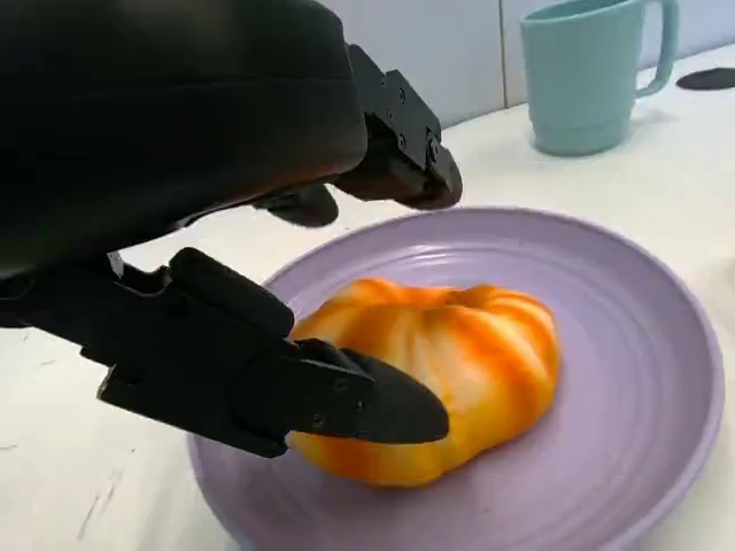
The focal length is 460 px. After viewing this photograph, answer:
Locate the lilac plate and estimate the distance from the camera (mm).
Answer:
(643, 390), 155 mm

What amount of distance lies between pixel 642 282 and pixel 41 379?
1.022 feet

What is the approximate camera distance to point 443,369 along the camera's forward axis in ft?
0.464

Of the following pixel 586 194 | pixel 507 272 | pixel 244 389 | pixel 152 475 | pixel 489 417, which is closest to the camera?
pixel 244 389

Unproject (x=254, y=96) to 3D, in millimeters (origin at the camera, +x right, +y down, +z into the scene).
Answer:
(-17, -26, 64)

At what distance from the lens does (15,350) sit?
28.7 centimetres

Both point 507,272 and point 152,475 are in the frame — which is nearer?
point 152,475

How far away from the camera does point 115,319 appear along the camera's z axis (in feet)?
0.262

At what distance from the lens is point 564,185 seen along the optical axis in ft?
0.971

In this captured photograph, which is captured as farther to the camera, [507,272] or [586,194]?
[586,194]

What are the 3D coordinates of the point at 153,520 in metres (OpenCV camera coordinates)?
(-0.082, 0.091, 0.167)

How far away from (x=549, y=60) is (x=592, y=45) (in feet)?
0.089

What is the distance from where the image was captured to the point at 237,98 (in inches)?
2.47

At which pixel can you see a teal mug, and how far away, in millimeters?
(592, 70), 286 millimeters

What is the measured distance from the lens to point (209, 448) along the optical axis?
16.5 cm

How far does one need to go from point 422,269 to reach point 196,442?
0.139 m

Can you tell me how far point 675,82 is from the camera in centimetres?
40.1

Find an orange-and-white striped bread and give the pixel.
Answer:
(442,366)

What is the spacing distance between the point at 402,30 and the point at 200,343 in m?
0.376

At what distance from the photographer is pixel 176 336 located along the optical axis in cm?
8.5
